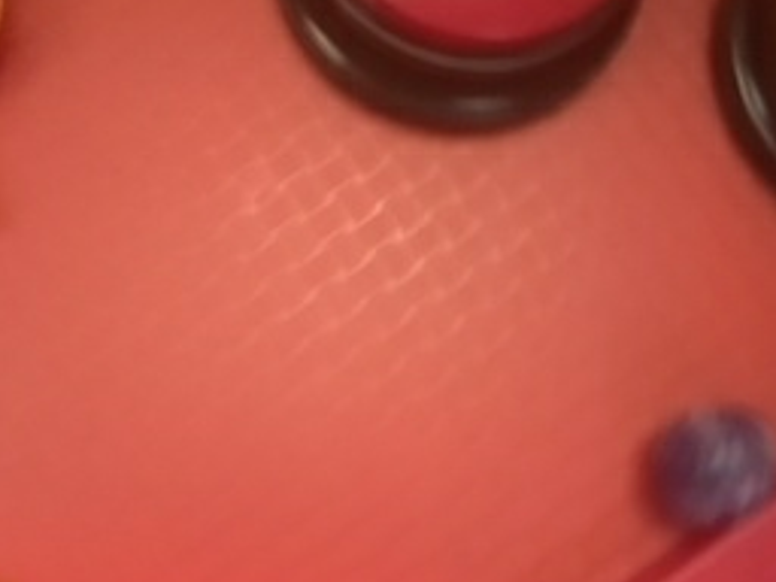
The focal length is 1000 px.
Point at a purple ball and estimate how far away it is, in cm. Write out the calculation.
Pixel: (716, 459)
Endpoints: (655, 496), (774, 436)
Size in pixels = sqrt((774 - 655)^2 + (496 - 436)^2) = 133 px
Real size: about 2.8 cm
Depth = focal length * real size / size in pixels = 1000 * 2.8 / 133 = 21.1 cm
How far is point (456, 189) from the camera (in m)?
0.235
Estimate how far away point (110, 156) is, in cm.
23.1
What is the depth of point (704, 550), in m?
0.220
